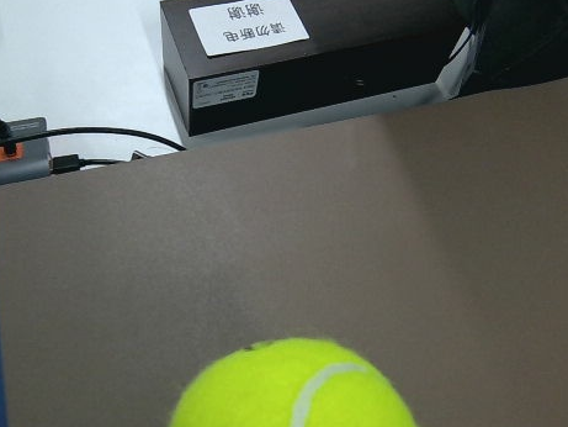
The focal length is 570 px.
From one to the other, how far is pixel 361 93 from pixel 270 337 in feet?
0.870

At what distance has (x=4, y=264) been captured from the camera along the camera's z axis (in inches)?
10.85

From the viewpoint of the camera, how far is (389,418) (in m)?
0.134

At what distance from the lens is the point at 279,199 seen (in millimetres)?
315

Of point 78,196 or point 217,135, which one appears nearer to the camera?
point 78,196

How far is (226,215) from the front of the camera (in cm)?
30.6

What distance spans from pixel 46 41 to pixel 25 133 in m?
0.116

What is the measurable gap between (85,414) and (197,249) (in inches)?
3.69

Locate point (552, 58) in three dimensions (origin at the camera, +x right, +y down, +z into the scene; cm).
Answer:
(22.5, -13.0, 48.9)

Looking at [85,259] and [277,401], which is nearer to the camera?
[277,401]

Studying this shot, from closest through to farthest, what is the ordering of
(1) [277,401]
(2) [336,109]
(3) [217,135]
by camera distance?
(1) [277,401]
(3) [217,135]
(2) [336,109]

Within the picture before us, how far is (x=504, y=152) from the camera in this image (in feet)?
1.152

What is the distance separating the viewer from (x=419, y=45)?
45.3 cm

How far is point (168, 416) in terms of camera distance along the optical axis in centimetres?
25.6

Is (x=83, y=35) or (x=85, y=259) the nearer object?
(x=85, y=259)

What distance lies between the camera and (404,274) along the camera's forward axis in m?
0.304

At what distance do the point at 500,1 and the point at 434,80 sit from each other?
92 millimetres

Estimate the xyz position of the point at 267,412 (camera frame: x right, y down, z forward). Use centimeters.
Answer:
(-0.4, 4.4, 12.7)

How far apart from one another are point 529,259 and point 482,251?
26 mm

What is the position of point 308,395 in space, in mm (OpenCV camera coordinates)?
(5, 41, 130)

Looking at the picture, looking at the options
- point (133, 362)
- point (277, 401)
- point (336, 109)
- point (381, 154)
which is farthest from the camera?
point (336, 109)

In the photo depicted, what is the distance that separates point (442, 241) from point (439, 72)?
22.8cm

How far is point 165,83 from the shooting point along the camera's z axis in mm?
465
